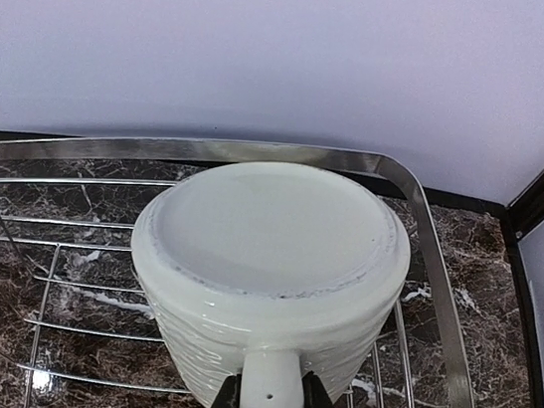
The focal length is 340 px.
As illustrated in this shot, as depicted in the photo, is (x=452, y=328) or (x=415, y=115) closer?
(x=452, y=328)

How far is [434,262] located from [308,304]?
0.07m

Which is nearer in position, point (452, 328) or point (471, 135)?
point (452, 328)

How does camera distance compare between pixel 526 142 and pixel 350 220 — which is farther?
pixel 526 142

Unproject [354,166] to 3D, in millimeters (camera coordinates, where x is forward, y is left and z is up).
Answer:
(166, -41, 19)

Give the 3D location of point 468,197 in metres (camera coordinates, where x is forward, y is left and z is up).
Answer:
(0.340, -0.221, 0.009)

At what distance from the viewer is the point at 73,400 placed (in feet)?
0.55

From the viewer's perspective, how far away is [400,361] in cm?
21.1

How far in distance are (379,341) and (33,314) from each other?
0.823ft

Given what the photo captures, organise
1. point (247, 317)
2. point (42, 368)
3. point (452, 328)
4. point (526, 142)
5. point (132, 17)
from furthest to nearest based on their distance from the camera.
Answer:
1. point (526, 142)
2. point (132, 17)
3. point (42, 368)
4. point (452, 328)
5. point (247, 317)

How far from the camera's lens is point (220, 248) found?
0.11 m

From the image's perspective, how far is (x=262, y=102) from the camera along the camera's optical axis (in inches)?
10.93

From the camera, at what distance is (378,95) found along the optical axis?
0.850ft

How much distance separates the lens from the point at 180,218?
0.376 feet

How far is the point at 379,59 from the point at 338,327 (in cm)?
21.2

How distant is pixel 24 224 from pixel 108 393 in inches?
6.29

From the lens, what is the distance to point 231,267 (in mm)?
101

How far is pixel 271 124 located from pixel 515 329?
0.936 feet

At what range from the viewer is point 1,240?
22.4 cm

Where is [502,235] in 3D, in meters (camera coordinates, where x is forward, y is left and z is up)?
(0.308, -0.248, -0.031)

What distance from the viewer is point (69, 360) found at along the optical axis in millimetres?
184

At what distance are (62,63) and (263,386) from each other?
308 mm

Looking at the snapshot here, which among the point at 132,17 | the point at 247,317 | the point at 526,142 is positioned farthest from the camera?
the point at 526,142
